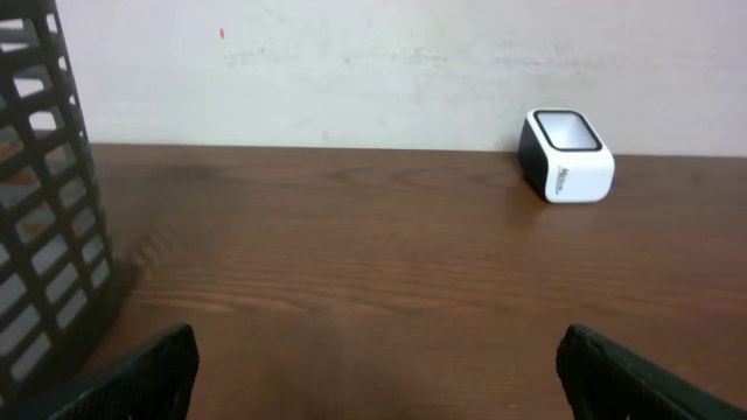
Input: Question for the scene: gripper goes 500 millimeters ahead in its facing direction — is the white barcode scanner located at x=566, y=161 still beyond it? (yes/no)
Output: No.
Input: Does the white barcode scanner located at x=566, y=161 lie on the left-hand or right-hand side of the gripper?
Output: Right, as far as I can tell.
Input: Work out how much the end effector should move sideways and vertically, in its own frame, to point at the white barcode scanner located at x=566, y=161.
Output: It's 228 millimeters right and 74 millimeters down in the gripper's frame.
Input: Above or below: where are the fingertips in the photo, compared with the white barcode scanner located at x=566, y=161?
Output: In the photo, the fingertips are below the white barcode scanner located at x=566, y=161.
